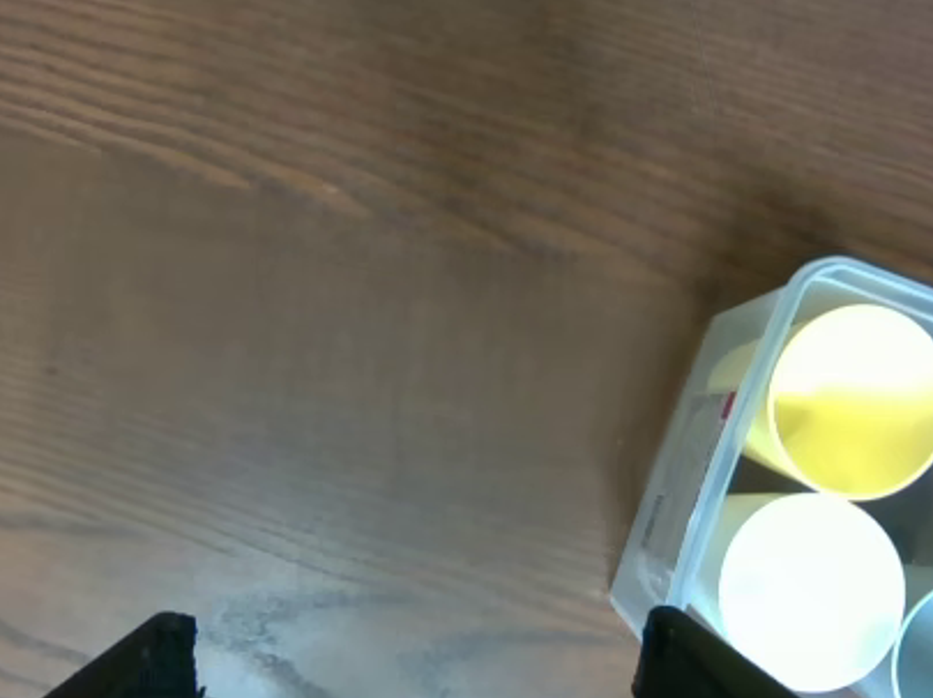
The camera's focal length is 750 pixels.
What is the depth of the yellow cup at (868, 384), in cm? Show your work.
Physical size ≈ 7.7 cm
Edge pixels: (820, 489), (902, 314)
Size in the image = √((902 − 820)² + (489 − 314)²) = 193 px
Depth = focal length × physical size ÷ size in the image = 750 × 7.7 ÷ 193 = 29.9 cm
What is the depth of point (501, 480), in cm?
38.0
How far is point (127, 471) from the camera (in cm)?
37.3
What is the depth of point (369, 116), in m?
0.380
